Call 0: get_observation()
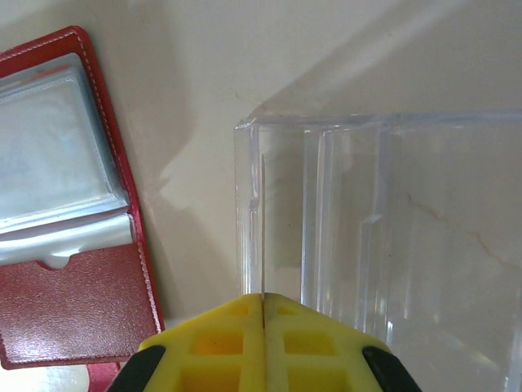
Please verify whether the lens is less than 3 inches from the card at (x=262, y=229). no
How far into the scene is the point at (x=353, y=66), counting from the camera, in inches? 4.8
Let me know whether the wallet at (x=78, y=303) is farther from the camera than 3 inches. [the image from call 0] yes
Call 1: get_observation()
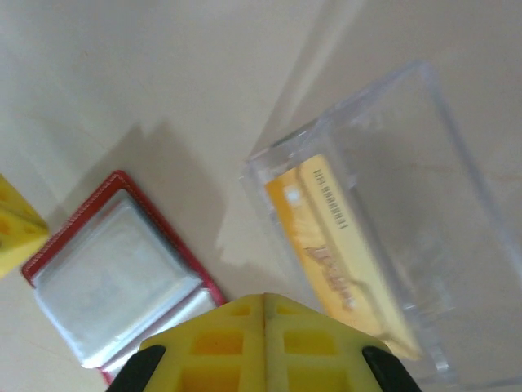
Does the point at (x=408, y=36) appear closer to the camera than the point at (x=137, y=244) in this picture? yes
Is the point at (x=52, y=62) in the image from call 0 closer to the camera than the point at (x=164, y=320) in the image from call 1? yes
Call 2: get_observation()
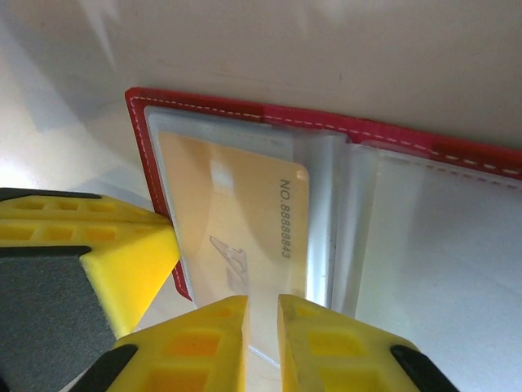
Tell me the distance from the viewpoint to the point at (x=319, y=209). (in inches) 3.1
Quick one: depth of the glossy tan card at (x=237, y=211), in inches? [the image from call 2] 3.7
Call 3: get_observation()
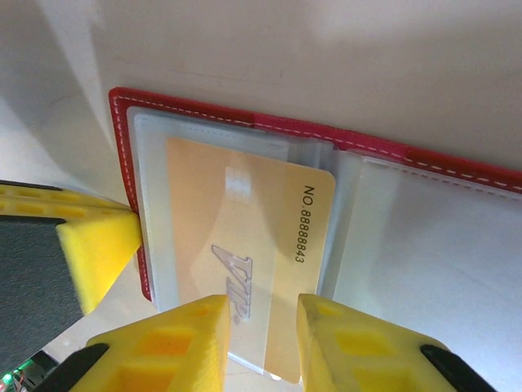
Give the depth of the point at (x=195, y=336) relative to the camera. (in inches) 2.7
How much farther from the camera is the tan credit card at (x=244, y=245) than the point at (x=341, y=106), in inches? 0.8
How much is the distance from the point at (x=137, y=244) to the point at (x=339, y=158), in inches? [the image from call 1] 4.6
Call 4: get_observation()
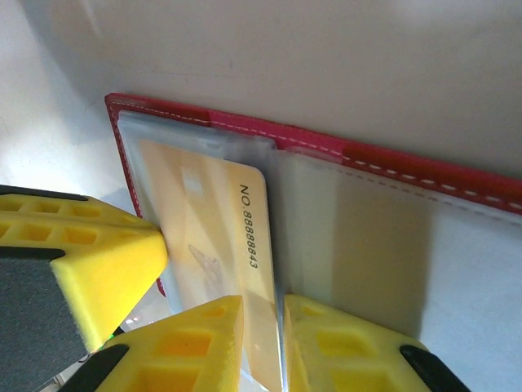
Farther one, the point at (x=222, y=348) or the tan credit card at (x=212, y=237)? tan credit card at (x=212, y=237)
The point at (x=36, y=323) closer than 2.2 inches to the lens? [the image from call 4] no
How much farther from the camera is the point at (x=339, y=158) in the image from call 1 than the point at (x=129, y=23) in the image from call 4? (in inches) 2.4
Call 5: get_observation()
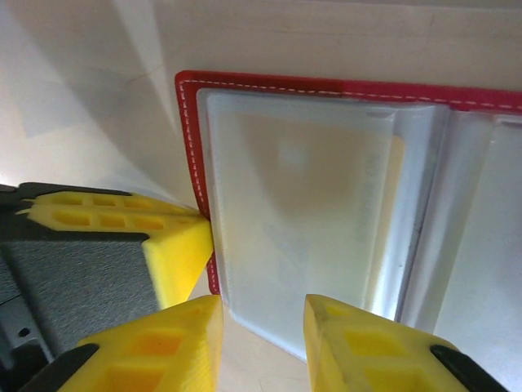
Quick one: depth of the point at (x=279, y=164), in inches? 3.5
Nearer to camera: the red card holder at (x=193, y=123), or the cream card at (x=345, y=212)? cream card
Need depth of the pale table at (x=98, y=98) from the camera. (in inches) 5.9
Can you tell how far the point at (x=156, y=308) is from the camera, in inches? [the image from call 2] 8.5
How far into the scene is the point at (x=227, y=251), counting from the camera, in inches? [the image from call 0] 5.9
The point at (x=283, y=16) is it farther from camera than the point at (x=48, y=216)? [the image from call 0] no
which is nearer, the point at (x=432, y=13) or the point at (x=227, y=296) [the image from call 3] point at (x=432, y=13)
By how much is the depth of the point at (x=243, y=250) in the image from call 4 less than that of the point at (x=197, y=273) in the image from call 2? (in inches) 1.6
